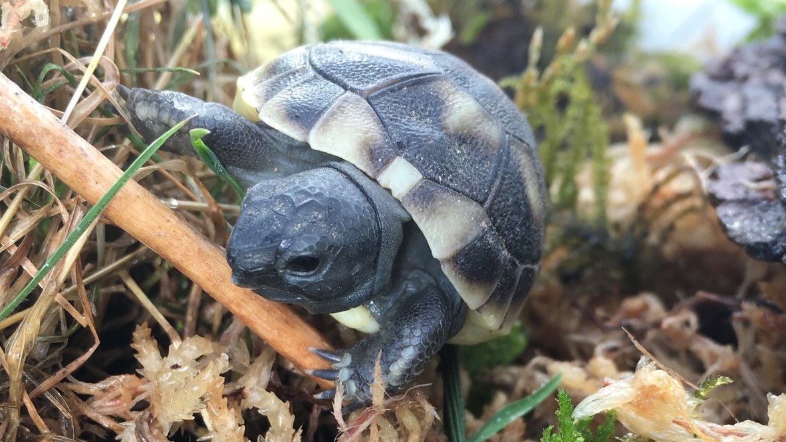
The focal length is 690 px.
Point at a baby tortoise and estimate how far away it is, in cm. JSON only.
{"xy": [374, 195], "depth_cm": 6.3}
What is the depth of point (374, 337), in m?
0.07
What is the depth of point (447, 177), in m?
0.06
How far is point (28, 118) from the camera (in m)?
0.06
